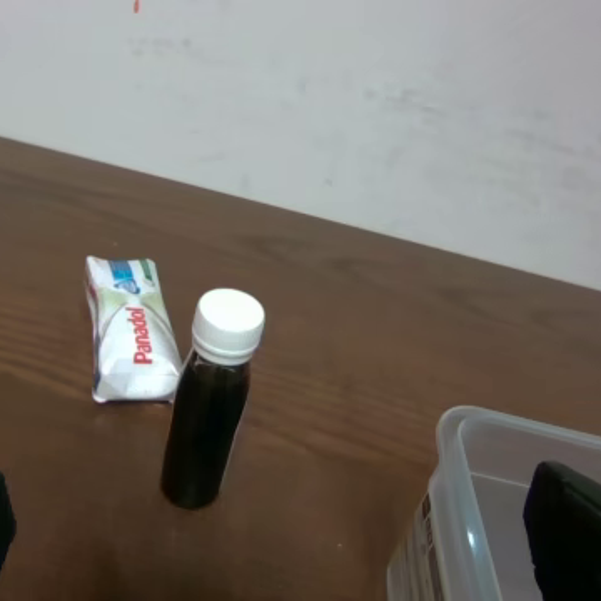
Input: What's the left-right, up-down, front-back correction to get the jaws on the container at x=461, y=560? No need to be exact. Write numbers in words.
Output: right six centimetres, down seven centimetres, forward four centimetres
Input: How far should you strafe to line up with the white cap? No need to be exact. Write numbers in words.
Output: left one centimetre
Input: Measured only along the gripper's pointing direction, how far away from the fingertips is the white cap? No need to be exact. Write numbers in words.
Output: twelve centimetres
